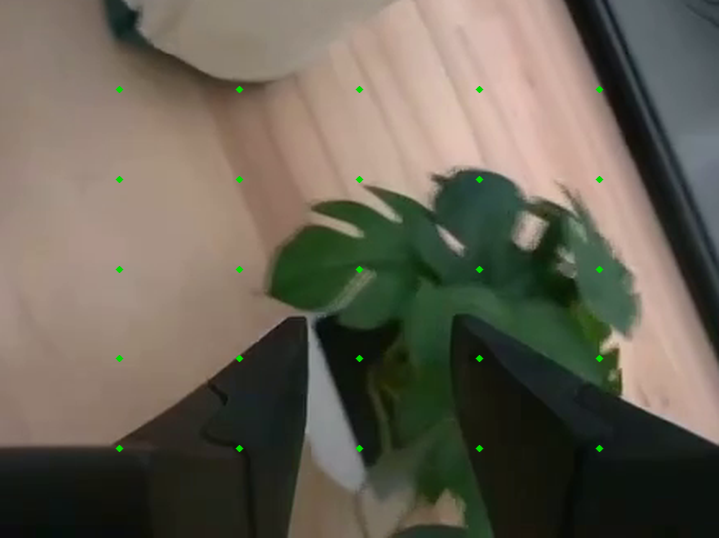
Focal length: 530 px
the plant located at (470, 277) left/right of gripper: Right.
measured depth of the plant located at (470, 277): 14.0 cm.
